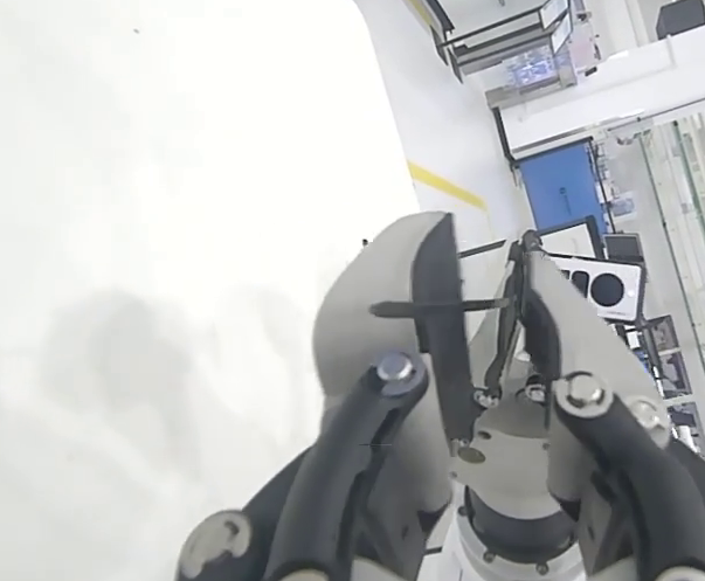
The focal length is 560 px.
The depth of point (702, 76) is 2430 mm.
The depth of point (163, 191) is 337 mm.
The depth of point (54, 7) is 301 mm.
The depth of point (351, 97) is 624 mm.
The depth of point (348, 69) is 639 mm.
The depth of point (208, 406) is 325 mm.
Along the camera's viewing axis, point (20, 269) is 257 mm out.
A straight line from point (208, 406) to point (351, 97) would be 418 mm long.
